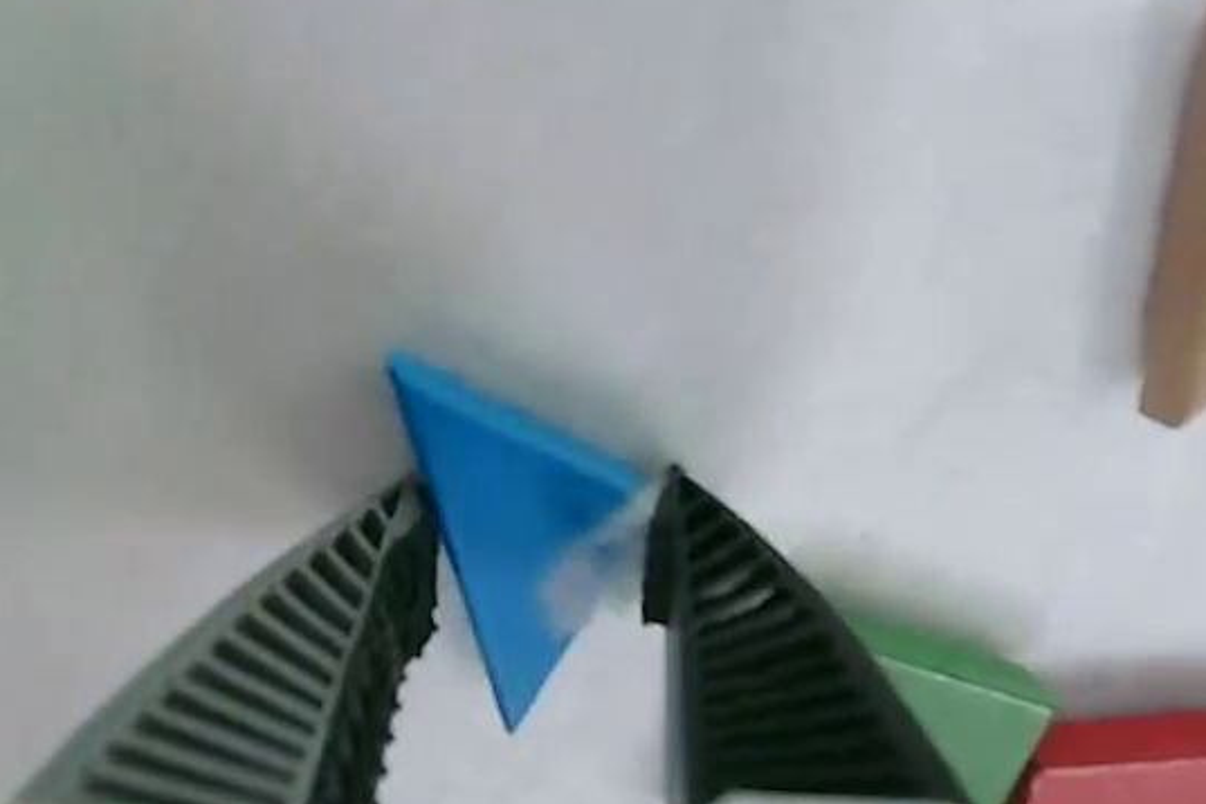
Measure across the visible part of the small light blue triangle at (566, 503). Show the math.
Actual span ≈ 2.5 cm
Edges: (444, 545), (642, 478)
Apparent span = √((642 − 444)² + (545 − 478)²) = 209 px
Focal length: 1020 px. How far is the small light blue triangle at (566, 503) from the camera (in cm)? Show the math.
Distance = focal length × actual span / apparent span = 1020 × 2.5 / 209 = 12.2 cm
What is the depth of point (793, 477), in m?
0.126
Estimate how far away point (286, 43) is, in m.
0.104
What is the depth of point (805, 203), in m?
0.114
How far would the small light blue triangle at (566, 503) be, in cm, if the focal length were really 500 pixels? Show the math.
Distance = focal length × actual span / apparent span = 500 × 2.5 / 209 = 6.0 cm
